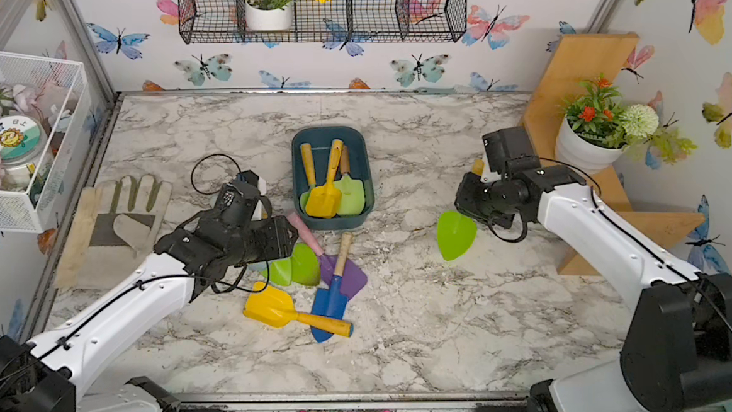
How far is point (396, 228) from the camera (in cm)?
99.2
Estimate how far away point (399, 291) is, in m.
0.905
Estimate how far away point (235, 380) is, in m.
0.811
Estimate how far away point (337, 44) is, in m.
1.171
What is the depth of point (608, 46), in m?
0.930
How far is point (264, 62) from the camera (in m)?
1.207
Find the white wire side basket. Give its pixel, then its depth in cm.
(5, 151), 65.4 cm
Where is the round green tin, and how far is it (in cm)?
(16, 139), 66.7 cm
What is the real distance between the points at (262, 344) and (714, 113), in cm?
86.0
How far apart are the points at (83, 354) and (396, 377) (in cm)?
55.1
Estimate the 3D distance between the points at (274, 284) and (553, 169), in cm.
53.6
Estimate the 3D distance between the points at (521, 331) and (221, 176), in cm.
67.7
